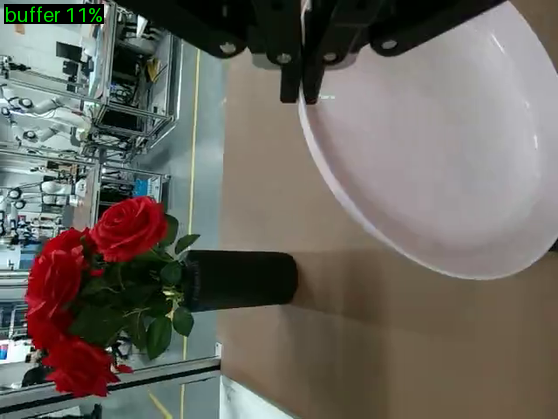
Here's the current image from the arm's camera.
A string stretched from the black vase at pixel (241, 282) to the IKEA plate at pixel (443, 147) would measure 16.1 in.
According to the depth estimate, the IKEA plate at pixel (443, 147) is 7.1 in from the camera.
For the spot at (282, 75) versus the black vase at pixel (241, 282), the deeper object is the black vase at pixel (241, 282).
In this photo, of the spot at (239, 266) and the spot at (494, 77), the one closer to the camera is the spot at (494, 77).
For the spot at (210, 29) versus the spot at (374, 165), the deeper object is the spot at (374, 165).
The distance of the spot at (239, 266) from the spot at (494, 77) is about 16.7 in.
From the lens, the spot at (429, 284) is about 15.6 in away.
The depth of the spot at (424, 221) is 6.3 in.
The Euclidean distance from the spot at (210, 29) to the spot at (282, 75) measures 1.5 in.
